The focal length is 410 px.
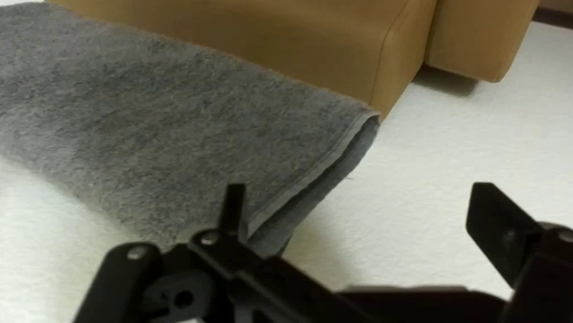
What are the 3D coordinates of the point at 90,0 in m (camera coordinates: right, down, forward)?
(-0.272, -0.224, 0.568)

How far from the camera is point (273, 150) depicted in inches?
9.71

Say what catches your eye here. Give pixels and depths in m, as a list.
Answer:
- dark grey folded cloth towel (146, 119): 0.272 m

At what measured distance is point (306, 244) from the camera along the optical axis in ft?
1.076

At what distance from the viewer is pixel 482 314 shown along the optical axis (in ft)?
0.292

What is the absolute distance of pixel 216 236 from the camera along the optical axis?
0.116 meters

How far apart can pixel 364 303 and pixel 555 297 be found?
0.128ft

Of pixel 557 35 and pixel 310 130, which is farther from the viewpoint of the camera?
pixel 557 35

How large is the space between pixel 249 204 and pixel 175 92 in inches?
5.00

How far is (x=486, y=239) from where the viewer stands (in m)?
0.148

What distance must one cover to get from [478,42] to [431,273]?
30.8cm

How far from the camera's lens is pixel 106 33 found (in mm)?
370

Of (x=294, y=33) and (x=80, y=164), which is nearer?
(x=80, y=164)

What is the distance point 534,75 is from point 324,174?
57.2 centimetres

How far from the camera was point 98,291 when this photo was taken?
93mm

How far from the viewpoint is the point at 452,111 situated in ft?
1.763

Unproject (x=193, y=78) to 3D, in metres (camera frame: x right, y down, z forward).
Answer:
(-0.070, -0.062, 0.309)

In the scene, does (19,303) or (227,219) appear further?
(19,303)
